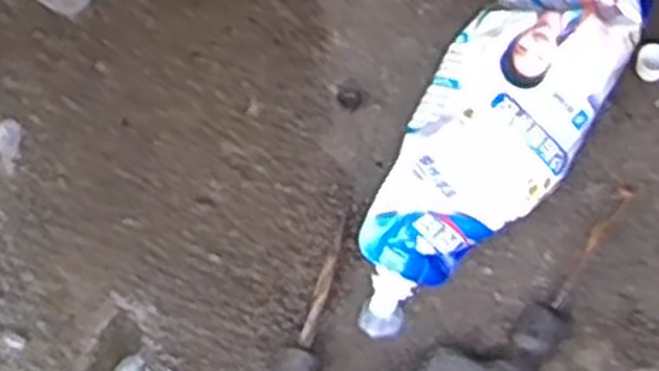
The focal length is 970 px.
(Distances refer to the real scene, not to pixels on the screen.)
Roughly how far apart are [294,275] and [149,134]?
98 mm

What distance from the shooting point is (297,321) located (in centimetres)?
42.4

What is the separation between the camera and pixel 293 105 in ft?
1.526

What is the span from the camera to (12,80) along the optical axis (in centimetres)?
49.0

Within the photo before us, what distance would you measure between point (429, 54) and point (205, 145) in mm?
113

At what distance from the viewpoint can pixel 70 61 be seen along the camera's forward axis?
0.489 m

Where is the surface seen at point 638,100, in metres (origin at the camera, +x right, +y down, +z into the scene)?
(0.144, -0.040, 0.443)

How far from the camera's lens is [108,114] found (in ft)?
1.558

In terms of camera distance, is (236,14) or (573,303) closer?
(573,303)

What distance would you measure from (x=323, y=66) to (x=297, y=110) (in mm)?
25

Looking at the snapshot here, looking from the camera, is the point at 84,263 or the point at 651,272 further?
the point at 84,263

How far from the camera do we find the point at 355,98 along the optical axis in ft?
1.507

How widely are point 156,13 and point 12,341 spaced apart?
16.8 cm

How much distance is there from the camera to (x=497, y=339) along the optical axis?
0.405 meters

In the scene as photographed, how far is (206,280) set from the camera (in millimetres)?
440

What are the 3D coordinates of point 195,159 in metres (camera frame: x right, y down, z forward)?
(-0.061, -0.011, 0.464)

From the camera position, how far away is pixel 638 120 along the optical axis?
0.437m

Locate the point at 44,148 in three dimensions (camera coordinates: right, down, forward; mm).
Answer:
(-130, -16, 473)

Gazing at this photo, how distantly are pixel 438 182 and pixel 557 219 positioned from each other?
0.229 feet

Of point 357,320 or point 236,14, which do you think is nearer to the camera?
point 357,320
